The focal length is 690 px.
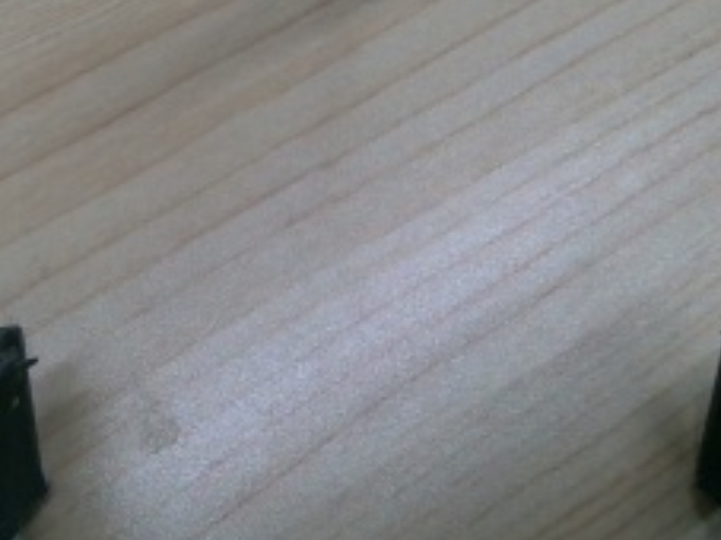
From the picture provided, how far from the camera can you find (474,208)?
0.375 feet

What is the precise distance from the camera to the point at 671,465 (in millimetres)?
102

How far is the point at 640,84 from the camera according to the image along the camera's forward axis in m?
0.126

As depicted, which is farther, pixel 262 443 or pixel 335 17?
pixel 335 17

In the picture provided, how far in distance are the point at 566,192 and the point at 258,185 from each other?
0.050 meters

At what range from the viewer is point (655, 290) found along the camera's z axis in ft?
0.366

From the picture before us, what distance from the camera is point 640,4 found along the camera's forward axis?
0.434 feet

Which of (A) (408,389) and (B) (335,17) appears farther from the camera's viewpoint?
(B) (335,17)

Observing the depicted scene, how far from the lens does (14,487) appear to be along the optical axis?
0.075m

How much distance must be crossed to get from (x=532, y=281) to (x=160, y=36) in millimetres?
76

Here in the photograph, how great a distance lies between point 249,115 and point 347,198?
2.3 cm

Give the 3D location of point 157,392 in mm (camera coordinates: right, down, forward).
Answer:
(-30, 18, 99)

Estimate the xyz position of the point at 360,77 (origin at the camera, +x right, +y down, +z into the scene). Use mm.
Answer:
(0, -33, 122)

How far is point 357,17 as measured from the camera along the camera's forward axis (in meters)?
0.127

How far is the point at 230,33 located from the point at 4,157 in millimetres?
44

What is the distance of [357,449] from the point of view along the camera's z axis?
9.8 cm

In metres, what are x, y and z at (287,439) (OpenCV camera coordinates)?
(-0.011, 0.025, 0.098)

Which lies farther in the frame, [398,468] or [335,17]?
[335,17]

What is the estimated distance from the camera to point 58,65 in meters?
0.118

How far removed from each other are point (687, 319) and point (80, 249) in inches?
3.72
